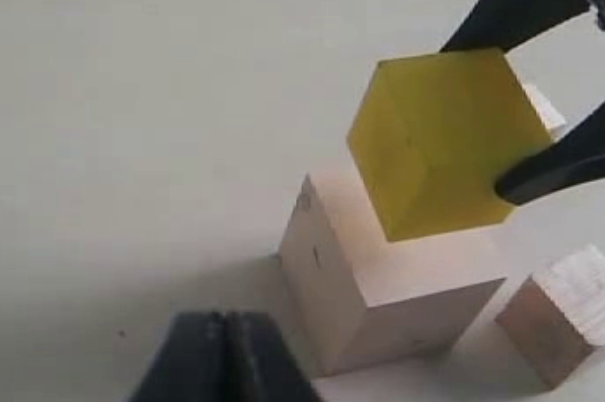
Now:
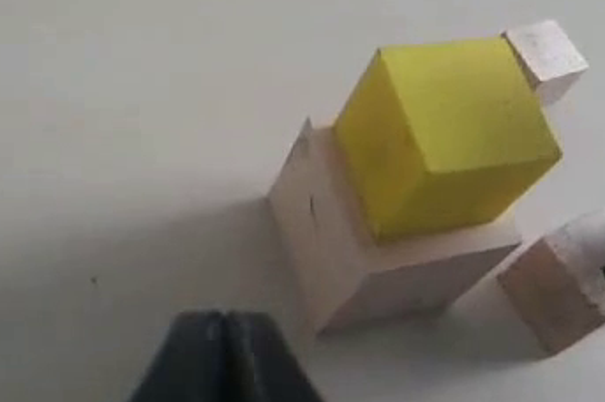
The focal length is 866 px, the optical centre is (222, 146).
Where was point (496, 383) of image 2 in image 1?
out of view
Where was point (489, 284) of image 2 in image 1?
[488, 323]
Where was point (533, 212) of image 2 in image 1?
[525, 258]
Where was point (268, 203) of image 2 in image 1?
[279, 258]
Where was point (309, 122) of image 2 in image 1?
[308, 178]
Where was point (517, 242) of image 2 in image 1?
[507, 276]
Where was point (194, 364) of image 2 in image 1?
on the gripper
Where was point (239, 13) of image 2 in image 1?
[242, 91]
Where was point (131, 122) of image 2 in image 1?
[149, 191]
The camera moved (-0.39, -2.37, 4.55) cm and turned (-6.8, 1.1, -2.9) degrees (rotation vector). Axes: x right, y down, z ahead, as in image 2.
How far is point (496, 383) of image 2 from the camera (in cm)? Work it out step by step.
Match in image 1: out of view, so can't triangulate
Estimated depth ~ 43.4 cm
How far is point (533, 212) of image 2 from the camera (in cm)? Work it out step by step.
Match in image 1: (525, 258)
Lens distortion: small
Without the rotation = (525, 258) rotated by (6.8, -1.1, 2.9) degrees = (500, 169)
Disparity in y = 169 - 212 = -43 px
Pixels from centre = 169 - 146 = 23 px
Depth = (focal length * move down - pixels from centre * move ahead) / disparity = (866 * (-2.37) - 23 * 4.55) / (-43) = (-2052.42 - 104.65) / (-43) = -2157.07 / (-43) = 50.2 cm
